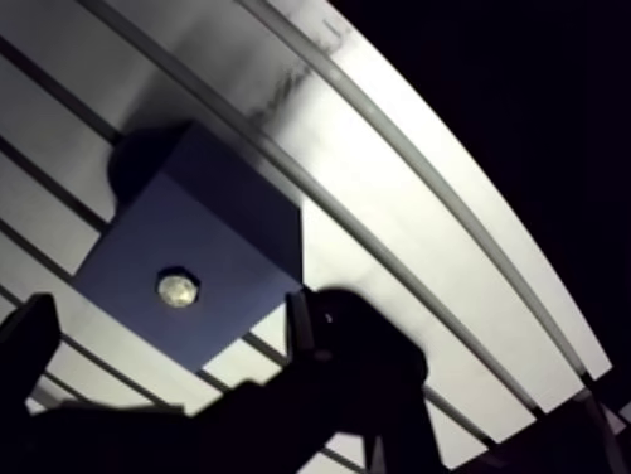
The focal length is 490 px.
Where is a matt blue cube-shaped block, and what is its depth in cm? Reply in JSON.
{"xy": [208, 221], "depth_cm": 18.5}
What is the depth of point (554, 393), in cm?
31.9
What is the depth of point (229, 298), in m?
0.20
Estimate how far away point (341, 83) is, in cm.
22.5
